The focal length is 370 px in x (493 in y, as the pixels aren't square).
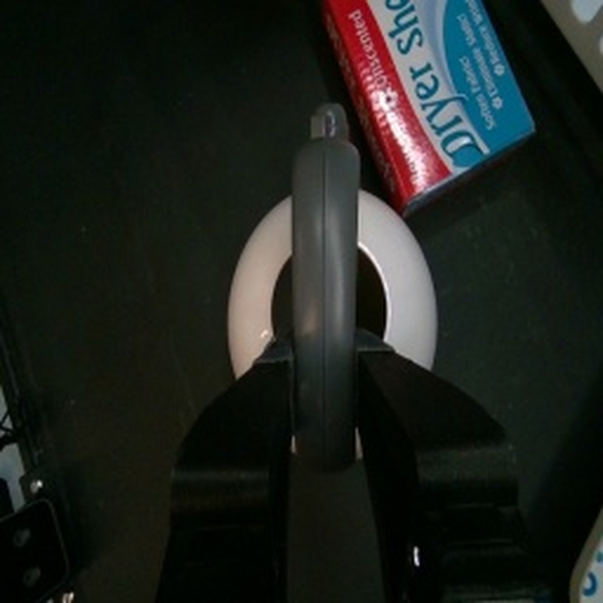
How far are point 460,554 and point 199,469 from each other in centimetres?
5.0

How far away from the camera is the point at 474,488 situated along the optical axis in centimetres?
7.1

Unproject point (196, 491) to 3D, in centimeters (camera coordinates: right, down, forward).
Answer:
(-2.0, 2.7, 7.0)

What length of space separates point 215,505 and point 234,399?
1.03 inches

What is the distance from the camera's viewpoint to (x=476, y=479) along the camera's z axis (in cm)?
7.1

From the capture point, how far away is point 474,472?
0.071 meters

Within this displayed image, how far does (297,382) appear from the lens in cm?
12.1

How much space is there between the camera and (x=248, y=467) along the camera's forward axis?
0.072 meters

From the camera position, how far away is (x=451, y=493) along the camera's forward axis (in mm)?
71

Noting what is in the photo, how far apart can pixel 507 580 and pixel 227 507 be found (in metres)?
0.051

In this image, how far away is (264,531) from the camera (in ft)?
0.233

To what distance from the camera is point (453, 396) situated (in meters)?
0.088

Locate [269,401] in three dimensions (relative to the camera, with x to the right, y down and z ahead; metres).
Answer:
(-0.008, 0.019, 0.093)

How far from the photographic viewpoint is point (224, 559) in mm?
68

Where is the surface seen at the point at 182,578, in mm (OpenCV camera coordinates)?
(-22, 37, 66)
